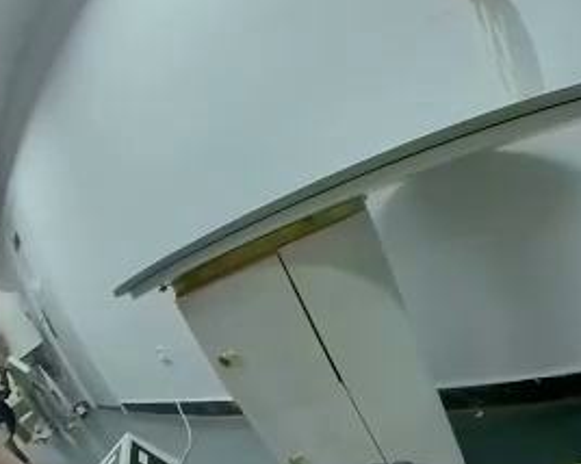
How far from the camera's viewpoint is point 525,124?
0.754 feet

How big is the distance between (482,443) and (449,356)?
0.274 m

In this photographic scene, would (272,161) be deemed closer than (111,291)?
Yes

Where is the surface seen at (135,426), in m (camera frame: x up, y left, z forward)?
(-1.184, 1.084, 1.935)

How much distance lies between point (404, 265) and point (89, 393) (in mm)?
3095

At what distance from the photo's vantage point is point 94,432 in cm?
216.3

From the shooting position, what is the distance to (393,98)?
78.5 centimetres

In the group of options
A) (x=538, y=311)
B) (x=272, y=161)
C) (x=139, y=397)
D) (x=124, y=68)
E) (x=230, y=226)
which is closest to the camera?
(x=230, y=226)

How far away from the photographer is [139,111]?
1338 mm

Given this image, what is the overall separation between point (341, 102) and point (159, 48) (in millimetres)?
783

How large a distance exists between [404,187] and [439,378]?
591mm

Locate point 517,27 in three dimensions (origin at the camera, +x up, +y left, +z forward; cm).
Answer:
(29.6, -27.6, 35.7)

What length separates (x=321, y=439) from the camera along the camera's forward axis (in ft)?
1.598

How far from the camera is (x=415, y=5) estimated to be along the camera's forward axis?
2.321 ft

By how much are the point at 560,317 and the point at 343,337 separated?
0.625m

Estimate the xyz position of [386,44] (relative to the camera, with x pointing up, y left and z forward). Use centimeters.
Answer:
(46.9, -20.9, 76.6)

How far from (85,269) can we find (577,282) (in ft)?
7.851

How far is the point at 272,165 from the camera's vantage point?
3.378ft

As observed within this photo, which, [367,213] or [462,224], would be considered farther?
[462,224]

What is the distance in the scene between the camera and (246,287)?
465 mm

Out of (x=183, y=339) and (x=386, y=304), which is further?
(x=183, y=339)

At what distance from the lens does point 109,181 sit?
62.23 inches

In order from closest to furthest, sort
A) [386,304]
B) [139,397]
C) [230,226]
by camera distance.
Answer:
1. [230,226]
2. [386,304]
3. [139,397]
